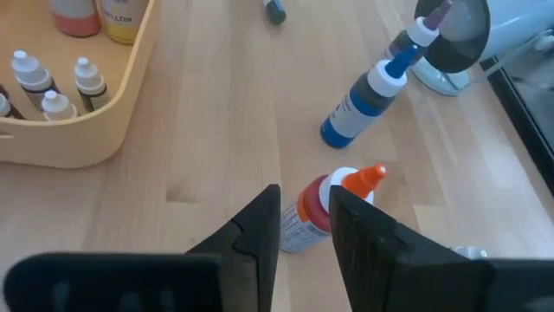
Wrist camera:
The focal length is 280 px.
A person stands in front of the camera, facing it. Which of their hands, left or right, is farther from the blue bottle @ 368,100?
Right

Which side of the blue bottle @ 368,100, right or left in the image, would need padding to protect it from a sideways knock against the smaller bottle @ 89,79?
Left

